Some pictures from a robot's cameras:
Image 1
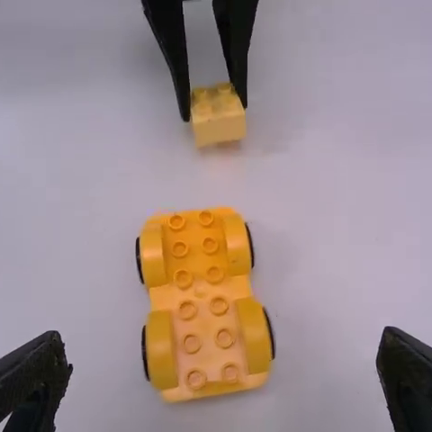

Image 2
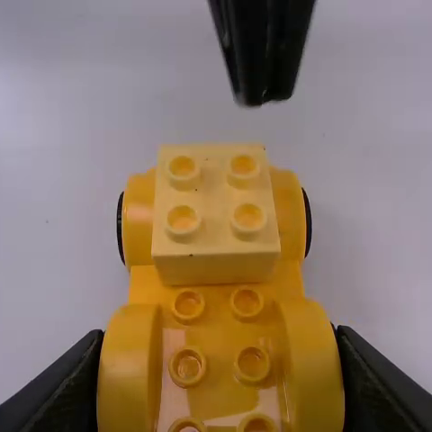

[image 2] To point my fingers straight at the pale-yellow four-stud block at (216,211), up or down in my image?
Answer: up
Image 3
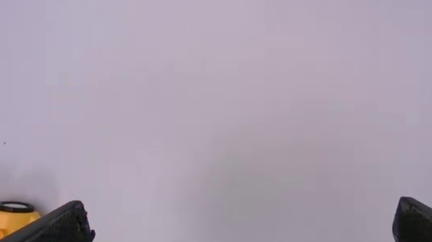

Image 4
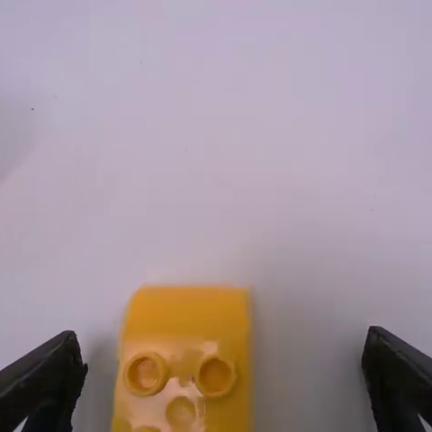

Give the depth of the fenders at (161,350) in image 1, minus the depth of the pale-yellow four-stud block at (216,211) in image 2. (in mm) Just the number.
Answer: 63
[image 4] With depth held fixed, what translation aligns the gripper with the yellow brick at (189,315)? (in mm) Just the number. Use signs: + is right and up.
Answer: (-8, 13)
